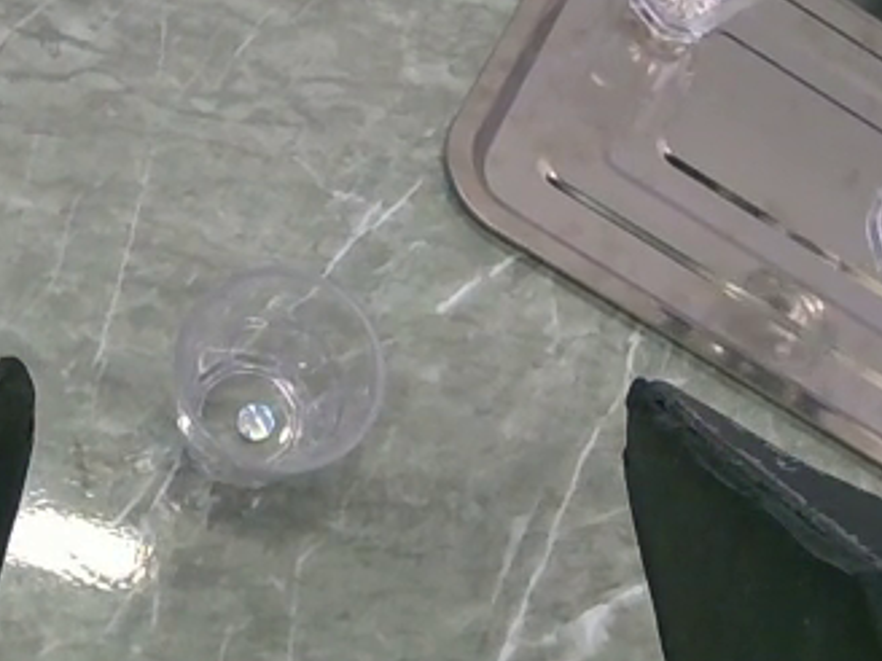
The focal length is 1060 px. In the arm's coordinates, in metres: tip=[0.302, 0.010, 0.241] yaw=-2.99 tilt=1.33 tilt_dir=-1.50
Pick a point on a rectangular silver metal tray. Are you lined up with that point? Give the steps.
Rectangular silver metal tray: at (697, 192)
Spot straight below the gripper: (156, 603)
Offset right in the picture ≈ 0.223 m
Offset up in the picture ≈ 0.187 m
Picture right, in the arm's axes = (cos(yaw), sin(yaw)) = (cos(-2.99), sin(-2.99)) = (-0.989, -0.151)
Picture up, in the arm's axes = (-sin(yaw), cos(yaw)) = (0.151, -0.989)
Move = offset right * picture right + offset up * picture up = 0.223 * (-0.989, -0.151) + 0.187 * (0.151, -0.989) = (-0.192, -0.219) m
New position = tip + move = (0.302, 0.010) + (-0.192, -0.219) = (0.110, -0.209) m
Length of the move = sqrt((-0.192)^2 + (-0.219)^2) = 0.291 m
Lined up (within 0.02 m)? 0.291 >= 0.02, so no
